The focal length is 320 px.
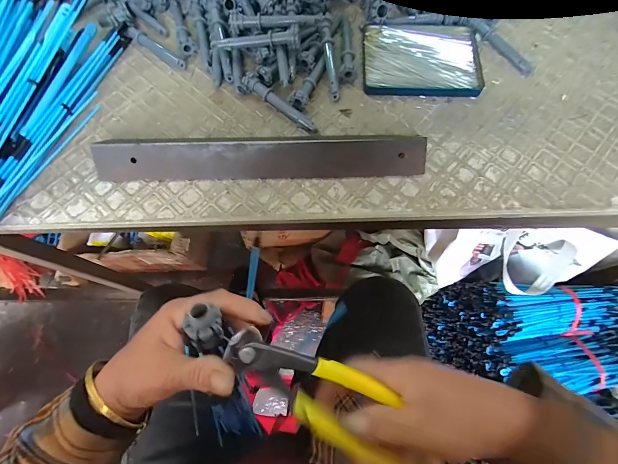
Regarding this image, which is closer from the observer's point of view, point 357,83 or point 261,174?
point 261,174

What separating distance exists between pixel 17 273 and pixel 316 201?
1009 mm

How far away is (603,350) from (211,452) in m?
0.752

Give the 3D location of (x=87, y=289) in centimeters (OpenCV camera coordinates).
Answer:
(-65.7, 17.0, 94.3)

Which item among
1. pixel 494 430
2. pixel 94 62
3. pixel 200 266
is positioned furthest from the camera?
pixel 200 266

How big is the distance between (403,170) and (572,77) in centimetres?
23.7

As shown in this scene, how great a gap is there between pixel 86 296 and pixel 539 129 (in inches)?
44.64

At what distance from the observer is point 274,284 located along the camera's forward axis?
1.039m

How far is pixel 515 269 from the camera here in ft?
2.387

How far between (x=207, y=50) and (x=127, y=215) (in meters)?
0.203

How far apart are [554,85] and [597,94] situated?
45 millimetres

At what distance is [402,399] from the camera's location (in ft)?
0.691

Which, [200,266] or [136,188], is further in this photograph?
[200,266]

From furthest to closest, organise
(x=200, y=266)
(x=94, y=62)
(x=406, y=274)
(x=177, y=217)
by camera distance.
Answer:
(x=200, y=266)
(x=406, y=274)
(x=94, y=62)
(x=177, y=217)

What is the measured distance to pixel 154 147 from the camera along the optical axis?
29.8 cm

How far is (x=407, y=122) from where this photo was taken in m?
0.336

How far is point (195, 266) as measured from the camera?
0.986 meters

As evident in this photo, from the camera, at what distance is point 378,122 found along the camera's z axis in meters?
0.338

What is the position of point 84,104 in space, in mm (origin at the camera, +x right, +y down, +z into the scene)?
(-238, -135, 335)

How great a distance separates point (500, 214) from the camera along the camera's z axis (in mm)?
303

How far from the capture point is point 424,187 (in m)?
0.312

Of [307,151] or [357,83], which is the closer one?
[307,151]

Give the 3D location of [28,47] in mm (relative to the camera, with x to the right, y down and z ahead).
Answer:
(-276, -181, 312)
